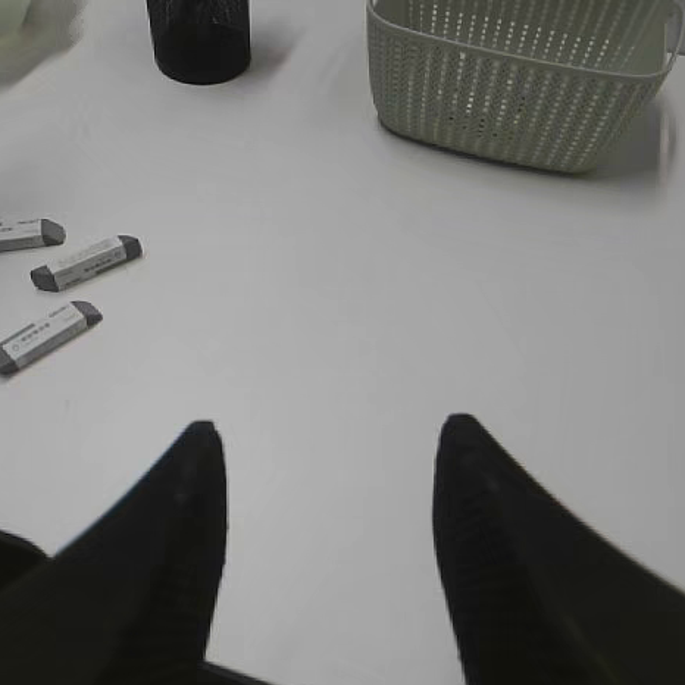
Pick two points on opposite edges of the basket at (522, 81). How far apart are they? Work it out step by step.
True span ≈ 18.6 cm
Opposite edges: (372, 85), (659, 85)
Span in pixels = 659 - 372 = 287 px
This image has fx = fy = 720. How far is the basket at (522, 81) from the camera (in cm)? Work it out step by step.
Distance from the camera = focal length * true span / span in pixels = 720 * 18.6 / 287 = 46.7 cm
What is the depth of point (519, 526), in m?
0.085
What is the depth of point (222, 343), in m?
0.411
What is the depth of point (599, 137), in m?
0.487
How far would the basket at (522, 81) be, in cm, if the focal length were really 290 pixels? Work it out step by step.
Distance from the camera = focal length * true span / span in pixels = 290 * 18.6 / 287 = 18.8 cm
